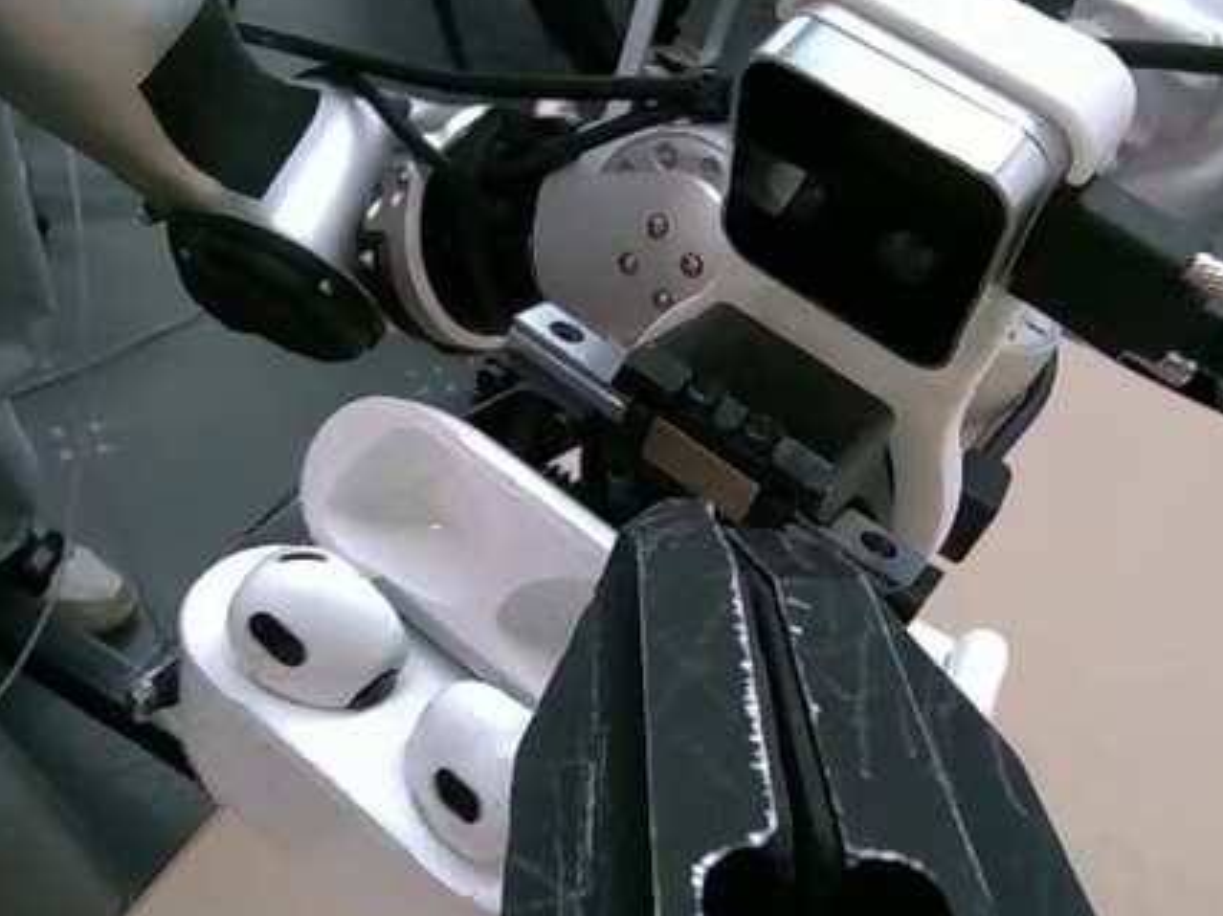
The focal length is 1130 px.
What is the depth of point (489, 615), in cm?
13.8
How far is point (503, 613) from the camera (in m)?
0.14
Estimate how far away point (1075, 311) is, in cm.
15.5
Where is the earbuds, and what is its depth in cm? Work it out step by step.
Location: (311, 627)
Opposite edges: (242, 577), (384, 690)
Size in pixels = sqrt((384 - 242)^2 + (690 - 577)^2) = 181 px
True size: about 2.1 cm
Distance = focal length * true size / size in pixels = 1130 * 2.1 / 181 = 13.1 cm
